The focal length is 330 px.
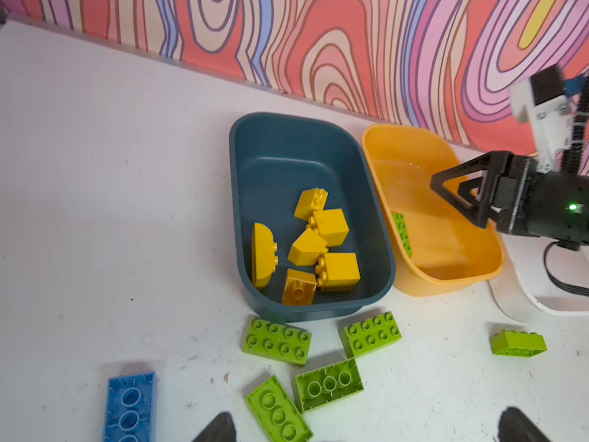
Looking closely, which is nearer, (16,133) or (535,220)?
(535,220)

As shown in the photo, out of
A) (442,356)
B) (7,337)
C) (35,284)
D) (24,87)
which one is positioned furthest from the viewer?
(24,87)

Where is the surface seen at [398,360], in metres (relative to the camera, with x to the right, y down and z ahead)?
(0.120, 0.150, 0.361)

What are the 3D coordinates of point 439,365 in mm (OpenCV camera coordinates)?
(174, 162, 364)

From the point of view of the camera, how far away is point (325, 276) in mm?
367

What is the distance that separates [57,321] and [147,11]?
0.410 m

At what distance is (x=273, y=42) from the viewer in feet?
1.802

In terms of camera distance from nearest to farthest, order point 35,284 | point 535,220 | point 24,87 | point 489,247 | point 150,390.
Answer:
point 535,220, point 150,390, point 35,284, point 489,247, point 24,87

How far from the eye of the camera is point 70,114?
460mm

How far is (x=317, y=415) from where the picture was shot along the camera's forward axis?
0.318 m

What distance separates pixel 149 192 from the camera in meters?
0.422

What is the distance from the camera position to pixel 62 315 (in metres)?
0.336

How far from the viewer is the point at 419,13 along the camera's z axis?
0.496 meters

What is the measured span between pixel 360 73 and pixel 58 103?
411 mm

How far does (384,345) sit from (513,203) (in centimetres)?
19.4

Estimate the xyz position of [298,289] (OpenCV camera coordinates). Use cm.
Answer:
(0.7, 6.9, 35.9)

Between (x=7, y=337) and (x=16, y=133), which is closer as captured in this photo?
(x=7, y=337)

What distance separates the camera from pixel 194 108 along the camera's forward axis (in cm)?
51.0

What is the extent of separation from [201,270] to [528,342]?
15.78 inches

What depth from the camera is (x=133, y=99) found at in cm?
49.5

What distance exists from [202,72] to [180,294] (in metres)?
0.364

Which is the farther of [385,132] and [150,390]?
[385,132]

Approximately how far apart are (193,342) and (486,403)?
333mm
